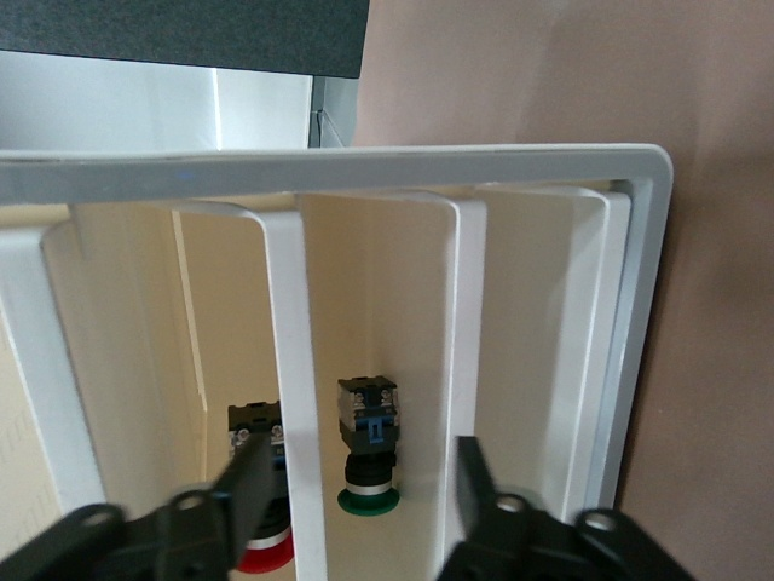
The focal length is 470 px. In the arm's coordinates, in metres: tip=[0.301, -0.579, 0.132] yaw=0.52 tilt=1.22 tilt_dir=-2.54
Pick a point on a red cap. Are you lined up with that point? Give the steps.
Red cap: at (258, 554)
Where the gripper would land if lowered straight down: (361, 473)
Error right in the image ≈ -0.072 m
Error up in the image ≈ -0.076 m
Image right, in the arm's axes = (cos(yaw), sin(yaw)) = (cos(0.52), sin(0.52)) = (0.868, 0.497)
Image up, in the arm's axes = (-sin(yaw), cos(yaw)) = (-0.497, 0.868)
Move = error right × image right + error up × image up = -0.072 × (0.868, 0.497) + (-0.076) × (-0.497, 0.868) = (-0.025, -0.102) m
Target = tip + move = (0.301, -0.579) + (-0.025, -0.102) = (0.276, -0.681) m
Distance to move = √((-0.025)² + (-0.102)²) = 0.105 m
Lined up (within 0.02 m)? 0.105 ≥ 0.02, so no
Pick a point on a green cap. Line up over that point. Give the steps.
Green cap: at (368, 501)
Where the gripper would land if lowered straight down: (361, 473)
Error right in the image ≈ -0.106 m
Error up in the image ≈ -0.085 m
Image right, in the arm's axes = (cos(yaw), sin(yaw)) = (cos(0.52), sin(0.52)) = (0.868, 0.497)
Image up, in the arm's axes = (-sin(yaw), cos(yaw)) = (-0.497, 0.868)
Move = error right × image right + error up × image up = -0.106 × (0.868, 0.497) + (-0.085) × (-0.497, 0.868) = (-0.050, -0.126) m
Target = tip + move = (0.301, -0.579) + (-0.050, -0.126) = (0.251, -0.705) m
Distance to move = √((-0.050)² + (-0.126)²) = 0.136 m
Lined up to begin with (within 0.02 m)? 0.136 ≥ 0.02, so no
